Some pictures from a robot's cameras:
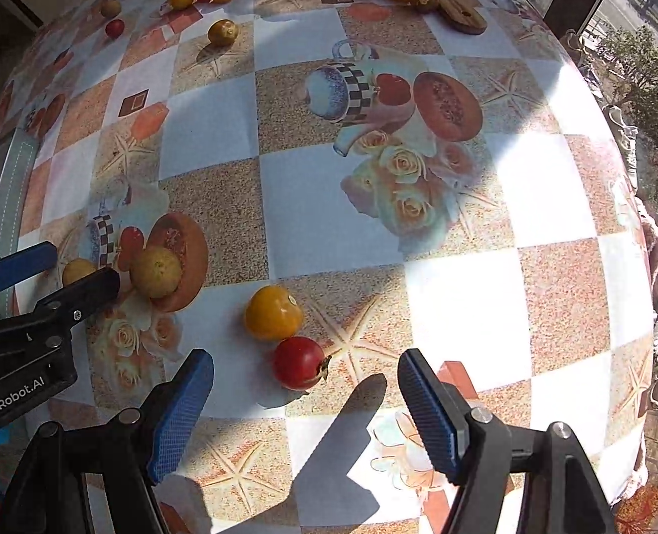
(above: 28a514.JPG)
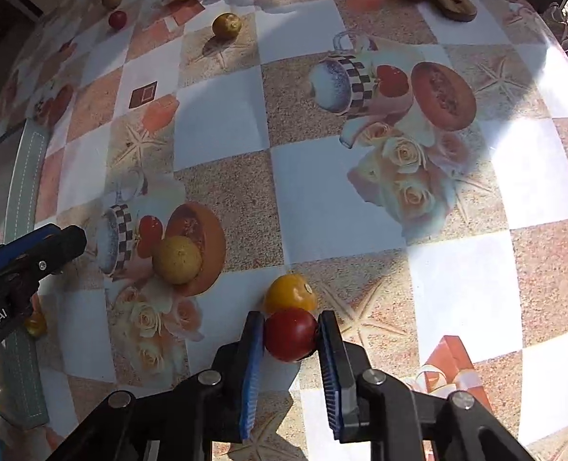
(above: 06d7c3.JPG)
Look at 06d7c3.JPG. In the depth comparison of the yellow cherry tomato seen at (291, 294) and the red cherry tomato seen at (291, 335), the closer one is the red cherry tomato.
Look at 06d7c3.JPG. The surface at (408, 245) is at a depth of 0.141 m.
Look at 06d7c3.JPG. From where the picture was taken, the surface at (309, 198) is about 0.155 m away.
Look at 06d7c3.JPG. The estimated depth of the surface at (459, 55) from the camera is 0.152 m.
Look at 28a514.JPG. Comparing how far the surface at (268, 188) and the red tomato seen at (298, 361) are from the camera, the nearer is the red tomato seen at (298, 361).
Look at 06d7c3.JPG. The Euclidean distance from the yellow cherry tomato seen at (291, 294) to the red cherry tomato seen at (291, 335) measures 0.024 m.
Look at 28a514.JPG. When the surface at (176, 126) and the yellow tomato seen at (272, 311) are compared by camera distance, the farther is the surface at (176, 126).
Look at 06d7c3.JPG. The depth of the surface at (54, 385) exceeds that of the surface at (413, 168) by 0.028 m.
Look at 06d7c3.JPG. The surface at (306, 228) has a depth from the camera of 0.153 m.
